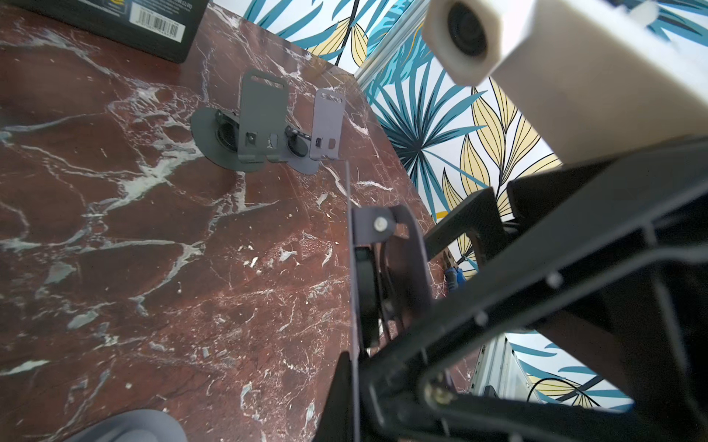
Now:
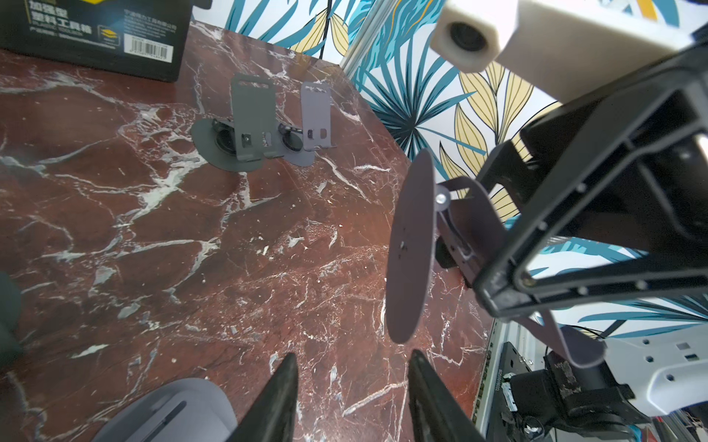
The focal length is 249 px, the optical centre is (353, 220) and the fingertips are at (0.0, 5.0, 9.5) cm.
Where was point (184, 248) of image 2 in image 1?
[162, 250]
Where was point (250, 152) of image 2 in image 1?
[252, 153]
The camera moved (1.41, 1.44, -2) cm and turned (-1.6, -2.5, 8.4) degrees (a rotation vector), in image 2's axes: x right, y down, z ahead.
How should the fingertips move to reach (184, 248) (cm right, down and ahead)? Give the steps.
In image 1: (162, 250)
Lens distortion: small
Without the rotation = (162, 250) rotated by (1.6, 2.5, -8.4) degrees = (185, 268)
Shift in y = 268 - 248 = 20 px
Pixels from centre = 268 - 220 = 48 px
Depth = (focal length * move down - pixels from centre * move ahead) / shift = (249 * 1.44 - 48 * (-2)) / 20 = (358.56 - (-96)) / 20 = 454.56 / 20 = 22.7 cm
Right of the camera = (x - centre x) * depth / focal length = (184 - 353) * 22.7 / 249 = -15.4 cm
Down from the camera = (y - centre y) * depth / focal length = (248 - 220) * 22.7 / 249 = 2.6 cm
Offset = (right, down, depth) - fingertips = (-15.4, 2.6, 22.7) - (0.0, 5.0, 9.5) = (-15.4, -2.4, 13.2) cm
Between the fingers? no
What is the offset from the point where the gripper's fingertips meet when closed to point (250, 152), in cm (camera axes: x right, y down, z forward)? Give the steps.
In image 1: (252, 153)
Lens distortion: small
Without the rotation = (252, 153) rotated by (1.6, 2.5, -8.4) degrees = (255, 161)
Shift in y = 161 - 152 = 9 px, too small to triangulate
Estimated depth: about 28.8 cm
Right of the camera: about -11.9 cm
Down from the camera: about -7.3 cm
Offset = (right, down, depth) - fingertips = (-11.9, -7.3, 28.8) - (0.0, 5.0, 9.5) = (-11.9, -12.3, 19.3) cm
Between the fingers? no
